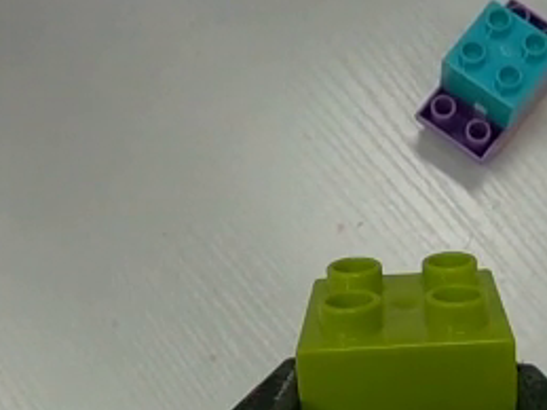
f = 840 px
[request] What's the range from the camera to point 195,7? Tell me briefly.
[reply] Point 195,7 sits about 357 mm away.
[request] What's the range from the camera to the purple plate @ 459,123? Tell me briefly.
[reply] The purple plate @ 459,123 sits about 307 mm away.
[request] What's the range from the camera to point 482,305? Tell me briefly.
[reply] Point 482,305 sits about 122 mm away.
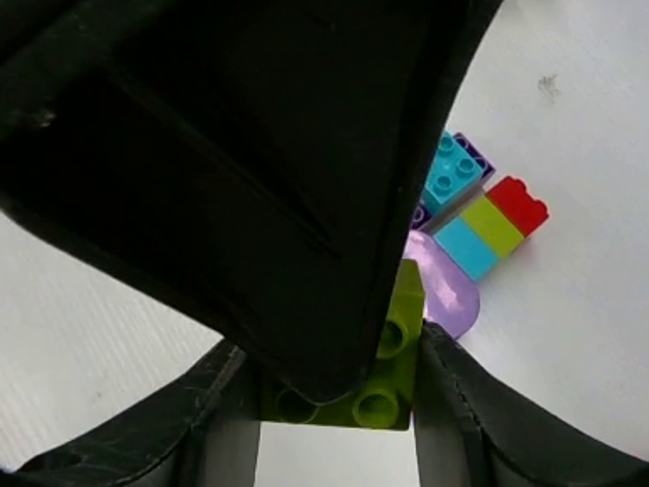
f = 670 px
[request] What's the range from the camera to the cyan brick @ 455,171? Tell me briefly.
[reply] The cyan brick @ 455,171 sits about 347 mm away.
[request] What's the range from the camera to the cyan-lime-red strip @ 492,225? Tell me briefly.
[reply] The cyan-lime-red strip @ 492,225 sits about 344 mm away.
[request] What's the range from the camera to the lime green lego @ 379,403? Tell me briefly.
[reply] The lime green lego @ 379,403 sits about 135 mm away.
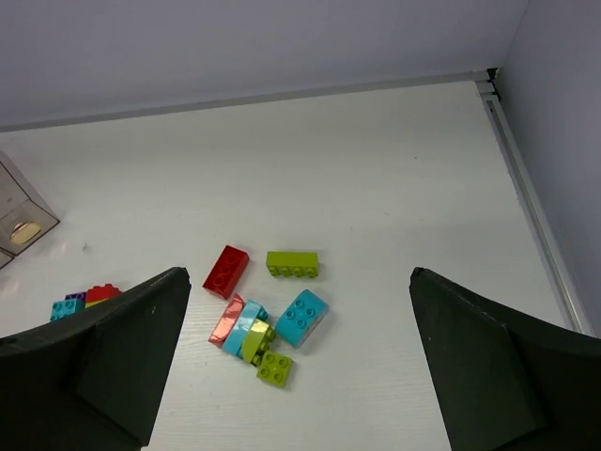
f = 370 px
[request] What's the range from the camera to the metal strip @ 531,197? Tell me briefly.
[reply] The metal strip @ 531,197 sits about 496 mm away.
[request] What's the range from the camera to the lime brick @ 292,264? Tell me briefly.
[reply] The lime brick @ 292,264 sits about 454 mm away.
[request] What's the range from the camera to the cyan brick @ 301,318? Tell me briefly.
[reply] The cyan brick @ 301,318 sits about 413 mm away.
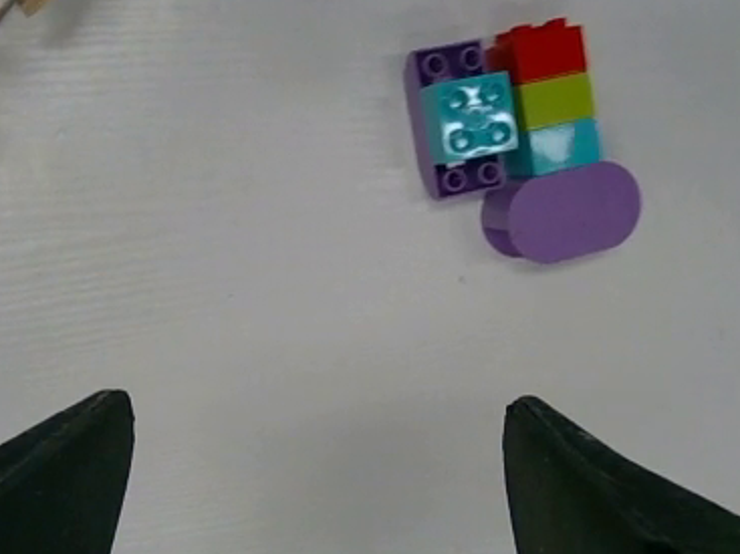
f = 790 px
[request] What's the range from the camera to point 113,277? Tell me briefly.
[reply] Point 113,277 sits about 325 mm away.
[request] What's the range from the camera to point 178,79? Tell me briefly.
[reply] Point 178,79 sits about 324 mm away.
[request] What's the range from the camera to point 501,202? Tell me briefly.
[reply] Point 501,202 sits about 343 mm away.
